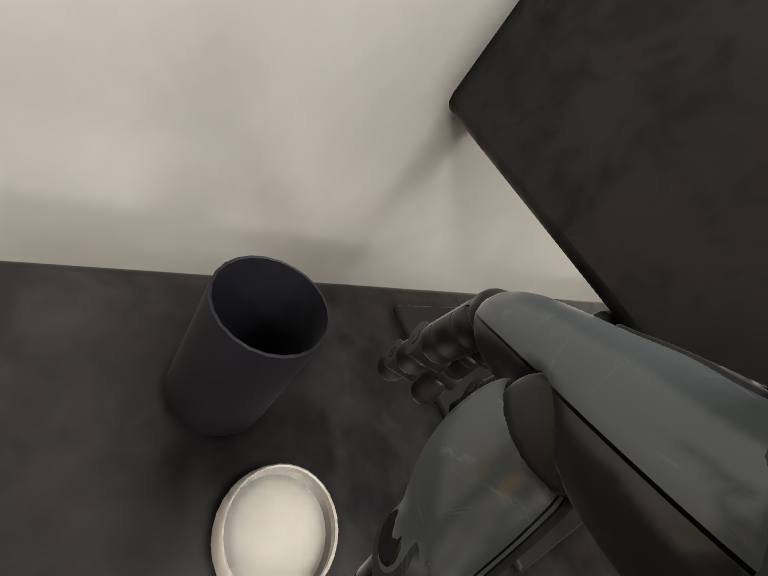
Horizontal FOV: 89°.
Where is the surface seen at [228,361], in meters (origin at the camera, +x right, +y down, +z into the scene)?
(-0.079, 0.037, 0.199)

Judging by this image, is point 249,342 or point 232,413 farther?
point 249,342

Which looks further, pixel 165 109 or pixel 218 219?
pixel 218 219

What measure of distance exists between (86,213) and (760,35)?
0.60 metres

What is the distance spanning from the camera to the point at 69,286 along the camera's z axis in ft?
0.85

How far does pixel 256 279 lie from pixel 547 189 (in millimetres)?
282

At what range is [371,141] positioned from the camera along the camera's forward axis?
18.91 inches

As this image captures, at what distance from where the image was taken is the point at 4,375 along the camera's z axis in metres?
0.21

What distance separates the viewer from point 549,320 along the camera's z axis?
95 millimetres

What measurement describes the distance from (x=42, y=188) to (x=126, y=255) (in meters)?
0.12

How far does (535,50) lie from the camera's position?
15.32 inches

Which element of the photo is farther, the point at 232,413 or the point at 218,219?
the point at 218,219

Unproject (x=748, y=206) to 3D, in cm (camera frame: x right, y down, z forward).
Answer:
(24.6, -5.5, 26.4)

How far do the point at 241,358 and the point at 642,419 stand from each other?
6.91 inches

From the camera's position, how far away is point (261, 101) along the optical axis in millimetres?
390

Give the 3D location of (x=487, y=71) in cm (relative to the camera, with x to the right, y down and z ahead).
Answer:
(11.4, -23.9, 43.2)

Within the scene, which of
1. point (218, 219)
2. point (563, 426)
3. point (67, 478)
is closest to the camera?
point (563, 426)

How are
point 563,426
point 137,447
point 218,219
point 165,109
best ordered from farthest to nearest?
1. point 218,219
2. point 165,109
3. point 137,447
4. point 563,426

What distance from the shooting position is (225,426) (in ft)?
0.80

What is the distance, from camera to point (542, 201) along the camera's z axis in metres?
0.38

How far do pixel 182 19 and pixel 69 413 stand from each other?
0.988 ft

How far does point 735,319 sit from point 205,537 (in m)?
0.36

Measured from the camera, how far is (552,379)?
0.259 ft
